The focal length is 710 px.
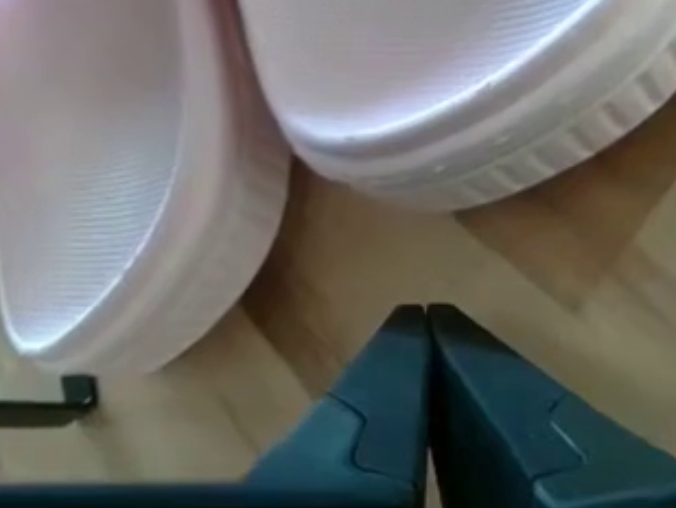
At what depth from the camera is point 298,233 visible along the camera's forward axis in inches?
5.87

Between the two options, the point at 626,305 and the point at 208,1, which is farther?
the point at 208,1

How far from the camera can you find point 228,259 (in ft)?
0.454

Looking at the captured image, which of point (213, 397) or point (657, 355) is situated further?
point (213, 397)

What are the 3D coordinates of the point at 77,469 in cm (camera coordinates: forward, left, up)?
(18.1, 6.5, -5.3)

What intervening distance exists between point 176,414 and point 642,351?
103 millimetres

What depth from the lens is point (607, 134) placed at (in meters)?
0.096

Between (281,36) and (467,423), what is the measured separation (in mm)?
74

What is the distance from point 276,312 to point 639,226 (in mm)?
74

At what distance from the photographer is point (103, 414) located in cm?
17.9

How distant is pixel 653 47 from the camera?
87 millimetres

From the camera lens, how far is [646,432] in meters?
0.101

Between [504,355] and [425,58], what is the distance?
43mm

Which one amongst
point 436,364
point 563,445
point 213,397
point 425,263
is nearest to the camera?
point 563,445

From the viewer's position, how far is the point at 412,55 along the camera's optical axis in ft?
0.334

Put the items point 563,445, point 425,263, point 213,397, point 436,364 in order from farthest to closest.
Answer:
1. point 213,397
2. point 425,263
3. point 436,364
4. point 563,445

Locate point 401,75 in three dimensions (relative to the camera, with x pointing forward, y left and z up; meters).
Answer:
(0.102, -0.009, 0.026)

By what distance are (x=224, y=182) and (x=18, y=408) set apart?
3.45 inches

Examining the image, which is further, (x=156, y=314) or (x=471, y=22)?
(x=156, y=314)

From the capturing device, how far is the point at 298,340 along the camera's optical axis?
144mm

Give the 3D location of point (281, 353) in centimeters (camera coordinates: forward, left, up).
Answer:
(14.6, 1.1, -2.0)

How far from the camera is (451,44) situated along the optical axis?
3.84 inches
